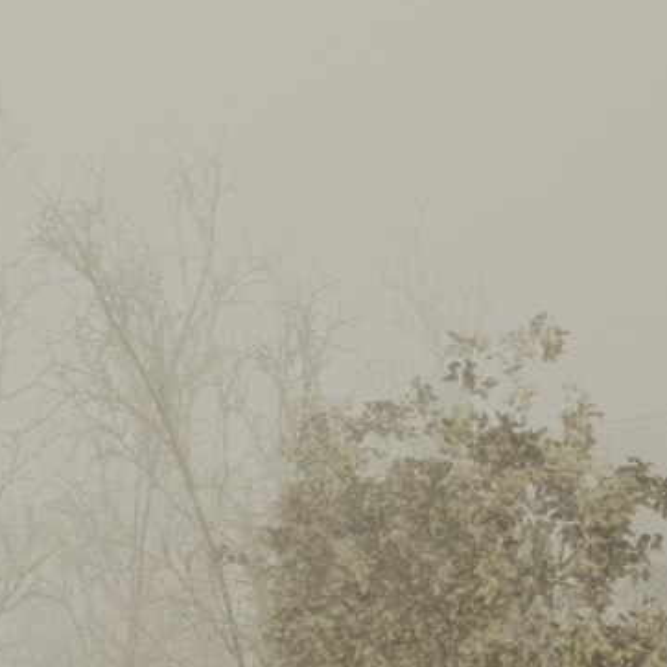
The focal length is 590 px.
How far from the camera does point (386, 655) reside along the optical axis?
7.16 metres

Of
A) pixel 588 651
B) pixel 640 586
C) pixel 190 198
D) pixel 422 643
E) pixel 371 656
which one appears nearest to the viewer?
pixel 588 651

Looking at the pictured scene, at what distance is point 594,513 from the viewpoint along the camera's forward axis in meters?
6.60

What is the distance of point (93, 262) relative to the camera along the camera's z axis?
9270 millimetres

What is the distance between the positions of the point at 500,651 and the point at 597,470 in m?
2.37

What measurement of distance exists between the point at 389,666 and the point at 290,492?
110 inches

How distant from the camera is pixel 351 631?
656 centimetres

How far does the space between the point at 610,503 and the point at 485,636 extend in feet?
6.88

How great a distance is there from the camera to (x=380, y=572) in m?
8.14

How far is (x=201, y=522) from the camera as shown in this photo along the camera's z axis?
8.80 meters

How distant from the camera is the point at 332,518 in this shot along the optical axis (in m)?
7.42

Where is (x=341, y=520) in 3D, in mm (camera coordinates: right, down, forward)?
(146, 2715, 8385)

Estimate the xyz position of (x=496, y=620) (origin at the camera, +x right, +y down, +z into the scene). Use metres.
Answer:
(1.91, 3.35, 6.65)

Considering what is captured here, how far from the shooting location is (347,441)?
26.7 ft

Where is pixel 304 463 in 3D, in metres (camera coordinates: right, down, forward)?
(-0.37, 1.83, 8.15)

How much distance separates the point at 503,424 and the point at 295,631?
167 inches

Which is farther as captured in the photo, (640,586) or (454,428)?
(640,586)

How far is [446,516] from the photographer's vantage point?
6779 millimetres

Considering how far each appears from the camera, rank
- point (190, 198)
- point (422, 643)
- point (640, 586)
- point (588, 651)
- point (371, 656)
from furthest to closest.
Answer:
point (640, 586) > point (190, 198) > point (422, 643) > point (371, 656) > point (588, 651)

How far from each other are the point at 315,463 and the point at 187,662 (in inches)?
382

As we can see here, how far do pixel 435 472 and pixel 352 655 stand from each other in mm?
2332

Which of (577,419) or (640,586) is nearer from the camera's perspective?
(577,419)
